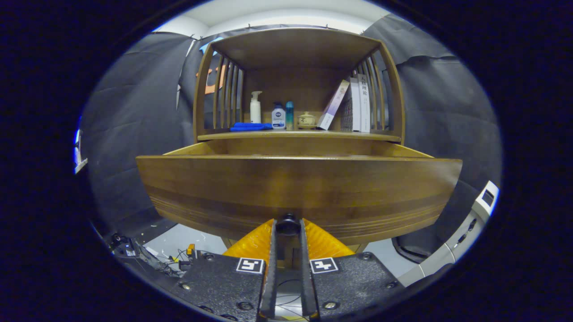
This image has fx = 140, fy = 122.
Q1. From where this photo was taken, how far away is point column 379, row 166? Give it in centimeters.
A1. Estimated at 13.7 centimeters.

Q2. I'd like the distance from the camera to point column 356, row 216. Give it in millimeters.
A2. 155 millimeters, roughly.

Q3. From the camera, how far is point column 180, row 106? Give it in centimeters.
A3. 84.5 centimeters, roughly.

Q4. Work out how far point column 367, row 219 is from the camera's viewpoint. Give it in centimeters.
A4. Roughly 15.6 centimeters from the viewpoint.

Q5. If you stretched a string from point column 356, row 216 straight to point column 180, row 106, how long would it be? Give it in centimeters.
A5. ~137.1 centimeters

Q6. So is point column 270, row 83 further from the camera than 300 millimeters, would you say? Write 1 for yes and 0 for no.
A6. 1

